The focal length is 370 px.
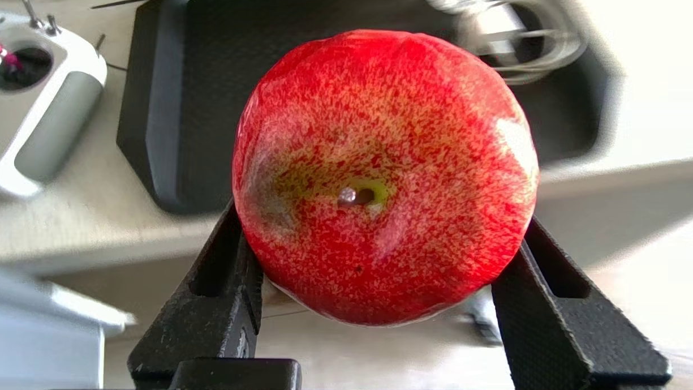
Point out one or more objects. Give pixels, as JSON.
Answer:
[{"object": "red apple", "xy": [384, 181]}]

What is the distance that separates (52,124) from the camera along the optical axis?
316mm

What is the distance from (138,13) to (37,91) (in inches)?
5.64

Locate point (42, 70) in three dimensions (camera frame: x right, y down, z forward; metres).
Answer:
(-0.281, -0.115, 0.332)

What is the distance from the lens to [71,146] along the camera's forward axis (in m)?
0.350

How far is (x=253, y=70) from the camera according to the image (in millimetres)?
390

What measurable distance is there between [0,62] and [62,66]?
0.207 feet

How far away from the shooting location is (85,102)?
0.341 metres

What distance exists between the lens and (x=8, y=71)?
0.331 metres

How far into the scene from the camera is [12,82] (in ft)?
1.072

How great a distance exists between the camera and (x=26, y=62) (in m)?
0.335

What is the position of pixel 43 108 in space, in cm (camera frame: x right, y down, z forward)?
(-26.6, -7.6, 31.4)

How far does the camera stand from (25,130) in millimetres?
303
